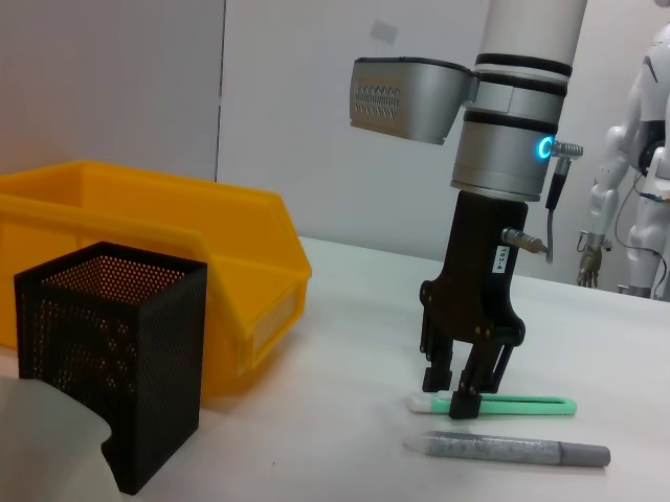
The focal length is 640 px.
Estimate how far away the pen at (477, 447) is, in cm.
40.1
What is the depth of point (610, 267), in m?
2.403
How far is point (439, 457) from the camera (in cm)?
40.2
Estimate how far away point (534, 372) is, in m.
0.533
